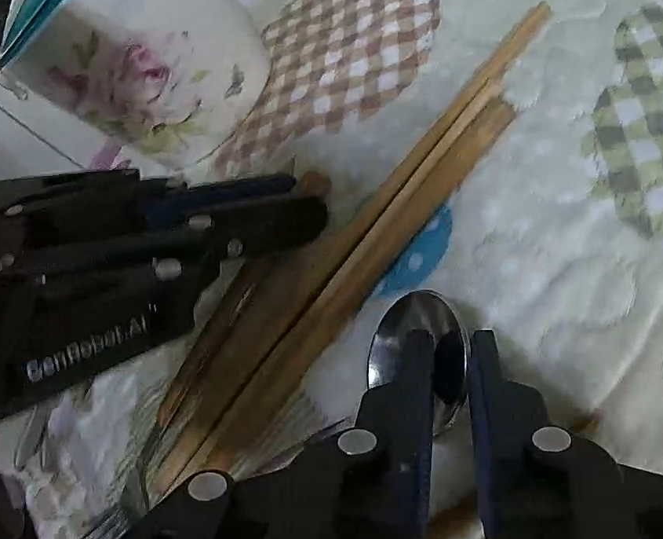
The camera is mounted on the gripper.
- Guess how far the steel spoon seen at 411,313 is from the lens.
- about 0.129 meters
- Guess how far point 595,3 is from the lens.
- about 0.142 meters
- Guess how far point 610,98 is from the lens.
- about 0.126 meters
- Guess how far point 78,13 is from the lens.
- about 0.152 meters
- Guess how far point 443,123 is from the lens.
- about 0.156 meters
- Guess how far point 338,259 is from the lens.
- about 0.159 meters
